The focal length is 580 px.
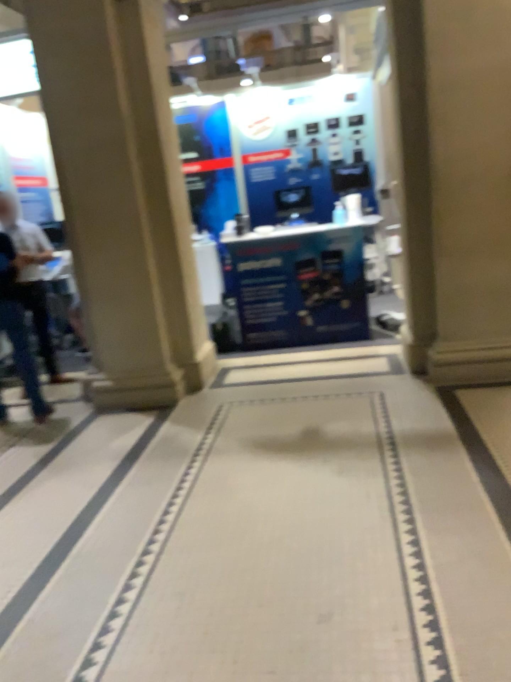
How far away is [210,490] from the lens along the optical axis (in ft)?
9.92

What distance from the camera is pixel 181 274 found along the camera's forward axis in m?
4.59

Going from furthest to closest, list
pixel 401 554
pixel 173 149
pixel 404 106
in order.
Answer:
pixel 173 149, pixel 404 106, pixel 401 554

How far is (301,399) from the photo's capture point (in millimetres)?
4164

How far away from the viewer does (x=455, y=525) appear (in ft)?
8.03

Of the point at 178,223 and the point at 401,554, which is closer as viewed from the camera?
the point at 401,554

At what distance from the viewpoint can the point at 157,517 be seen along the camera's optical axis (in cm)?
282

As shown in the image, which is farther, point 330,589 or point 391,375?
point 391,375

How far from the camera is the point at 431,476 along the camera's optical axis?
2855 mm

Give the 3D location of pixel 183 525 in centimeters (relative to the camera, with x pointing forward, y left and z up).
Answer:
(273, 33, -91)

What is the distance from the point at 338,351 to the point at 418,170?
60.7 inches

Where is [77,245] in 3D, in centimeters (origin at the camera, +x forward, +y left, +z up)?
(434, 133, 67)

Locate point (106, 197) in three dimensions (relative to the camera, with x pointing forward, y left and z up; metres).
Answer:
(4.23, 1.09, 1.00)

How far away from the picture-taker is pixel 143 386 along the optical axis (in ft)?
15.0

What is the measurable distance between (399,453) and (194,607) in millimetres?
1466

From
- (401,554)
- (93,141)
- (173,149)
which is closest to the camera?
(401,554)

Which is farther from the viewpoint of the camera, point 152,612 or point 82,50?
point 82,50

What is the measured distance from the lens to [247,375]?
4723 millimetres

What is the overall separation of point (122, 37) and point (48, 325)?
7.34 ft

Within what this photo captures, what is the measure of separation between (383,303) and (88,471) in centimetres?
254

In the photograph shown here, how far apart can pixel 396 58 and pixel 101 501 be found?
330cm

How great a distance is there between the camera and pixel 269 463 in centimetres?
324

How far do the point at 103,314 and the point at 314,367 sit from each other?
1.71m
